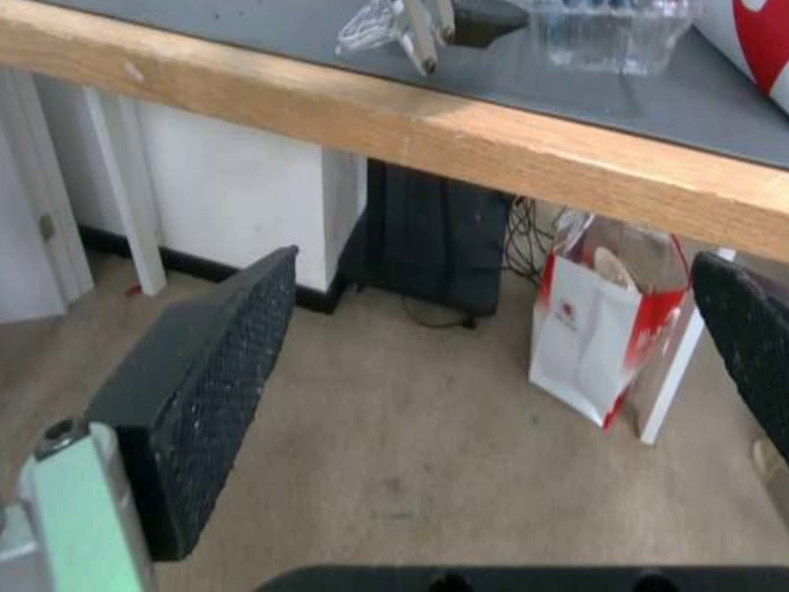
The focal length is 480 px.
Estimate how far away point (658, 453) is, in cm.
117.0
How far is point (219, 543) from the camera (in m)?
0.901
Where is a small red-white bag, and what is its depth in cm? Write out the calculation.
Location: (616, 279)
Edge pixels: (537, 298), (664, 340)
Span in the image = √((664 − 537)² + (340 − 298)²) = 134 px
Actual span ≈ 30.0 cm
Distance from the camera = focal length × actual span ÷ span in the image = 480 × 30.0 ÷ 134 = 107.5 cm
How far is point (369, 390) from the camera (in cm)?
117.4
